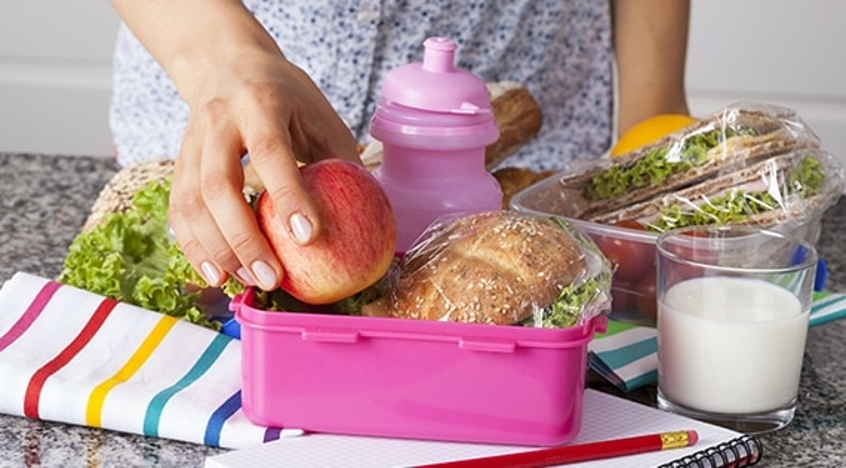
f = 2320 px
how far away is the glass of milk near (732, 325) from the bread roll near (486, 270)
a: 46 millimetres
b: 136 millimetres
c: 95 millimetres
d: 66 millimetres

b: 136 millimetres

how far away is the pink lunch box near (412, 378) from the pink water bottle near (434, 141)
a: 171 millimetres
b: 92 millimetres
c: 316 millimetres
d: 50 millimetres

a: 171 millimetres

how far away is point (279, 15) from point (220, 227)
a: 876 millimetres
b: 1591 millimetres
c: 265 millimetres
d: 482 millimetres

d: 482 millimetres

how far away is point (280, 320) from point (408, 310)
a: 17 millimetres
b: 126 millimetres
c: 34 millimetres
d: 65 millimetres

d: 65 millimetres

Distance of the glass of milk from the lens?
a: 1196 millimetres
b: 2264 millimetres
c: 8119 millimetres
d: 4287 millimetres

a: 1196 millimetres

